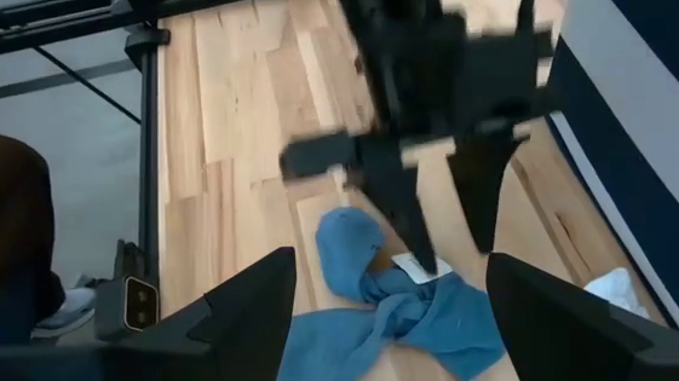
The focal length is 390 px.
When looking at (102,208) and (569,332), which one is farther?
(102,208)

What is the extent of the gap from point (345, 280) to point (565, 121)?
0.866 feet

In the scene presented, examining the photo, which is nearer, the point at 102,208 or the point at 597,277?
the point at 597,277

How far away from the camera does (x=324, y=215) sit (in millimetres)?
364

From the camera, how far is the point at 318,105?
1.519 ft

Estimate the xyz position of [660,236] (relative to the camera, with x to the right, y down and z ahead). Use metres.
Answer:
(0.246, 0.035, 0.286)

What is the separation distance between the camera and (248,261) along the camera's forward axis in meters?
0.375

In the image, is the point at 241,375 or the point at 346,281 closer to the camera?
the point at 241,375

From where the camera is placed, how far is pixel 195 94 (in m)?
0.493

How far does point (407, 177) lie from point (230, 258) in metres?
0.222

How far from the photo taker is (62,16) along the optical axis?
57.9 cm

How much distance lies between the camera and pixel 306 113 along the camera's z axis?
46.0cm

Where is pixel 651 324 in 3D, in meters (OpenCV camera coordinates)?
(0.054, 0.023, 0.064)

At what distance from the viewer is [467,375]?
0.958 feet

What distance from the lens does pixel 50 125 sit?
58.28 inches

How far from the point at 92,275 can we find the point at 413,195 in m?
1.226

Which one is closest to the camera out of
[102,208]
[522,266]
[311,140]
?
[522,266]

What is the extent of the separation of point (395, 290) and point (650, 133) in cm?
22.1

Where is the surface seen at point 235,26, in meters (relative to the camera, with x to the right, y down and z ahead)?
(-0.142, -0.226, 0.550)

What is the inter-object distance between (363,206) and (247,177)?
0.426ft

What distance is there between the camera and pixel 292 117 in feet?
1.502

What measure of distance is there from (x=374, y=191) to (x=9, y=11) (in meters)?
0.651

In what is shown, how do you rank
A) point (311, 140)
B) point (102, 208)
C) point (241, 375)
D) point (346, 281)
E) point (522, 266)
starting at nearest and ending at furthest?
point (241, 375) → point (522, 266) → point (311, 140) → point (346, 281) → point (102, 208)
